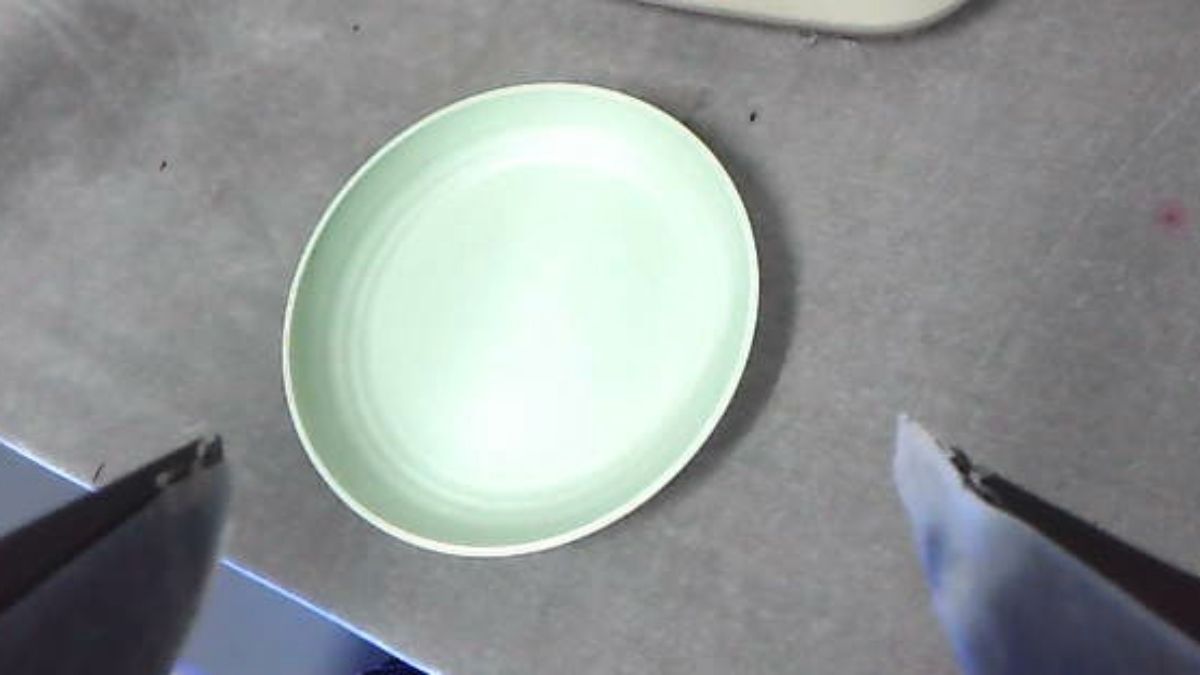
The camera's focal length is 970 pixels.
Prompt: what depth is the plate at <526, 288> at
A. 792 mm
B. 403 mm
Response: B.

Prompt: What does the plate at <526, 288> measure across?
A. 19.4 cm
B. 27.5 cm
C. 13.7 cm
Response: A.

